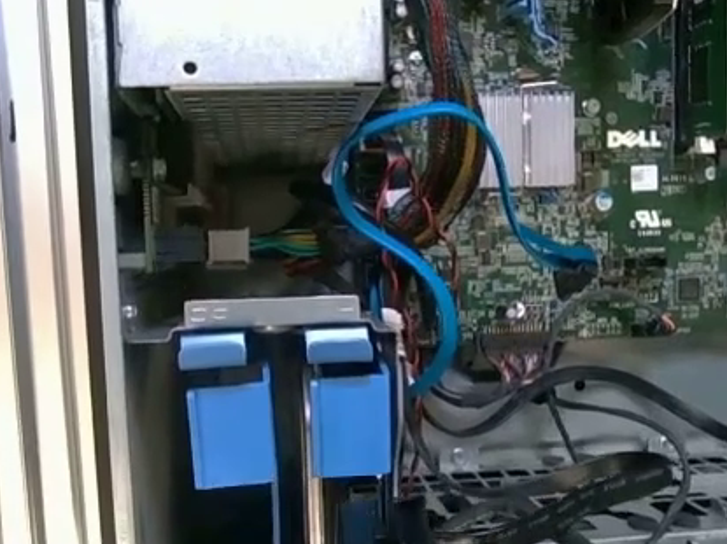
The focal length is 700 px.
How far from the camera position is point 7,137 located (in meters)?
0.306

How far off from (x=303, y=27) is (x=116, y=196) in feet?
0.195

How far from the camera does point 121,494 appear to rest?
6.25 inches

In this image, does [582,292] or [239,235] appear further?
[582,292]

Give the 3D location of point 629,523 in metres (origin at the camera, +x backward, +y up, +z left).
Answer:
(-0.262, -0.096, -0.101)

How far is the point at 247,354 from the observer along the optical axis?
175mm

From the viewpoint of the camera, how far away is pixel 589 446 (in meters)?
0.343

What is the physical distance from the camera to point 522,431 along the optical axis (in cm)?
33.8

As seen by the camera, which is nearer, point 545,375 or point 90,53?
point 90,53

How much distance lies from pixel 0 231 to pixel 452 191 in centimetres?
20.2

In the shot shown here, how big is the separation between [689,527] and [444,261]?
0.474ft

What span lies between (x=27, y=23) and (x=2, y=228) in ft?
0.303

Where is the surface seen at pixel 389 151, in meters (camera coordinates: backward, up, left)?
(-0.285, 0.048, -0.010)

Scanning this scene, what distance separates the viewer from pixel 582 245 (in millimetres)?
328

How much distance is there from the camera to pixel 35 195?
1.009ft

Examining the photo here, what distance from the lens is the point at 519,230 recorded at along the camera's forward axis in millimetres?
317

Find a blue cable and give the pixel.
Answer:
[423,112]

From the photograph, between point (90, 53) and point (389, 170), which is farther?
point (389, 170)
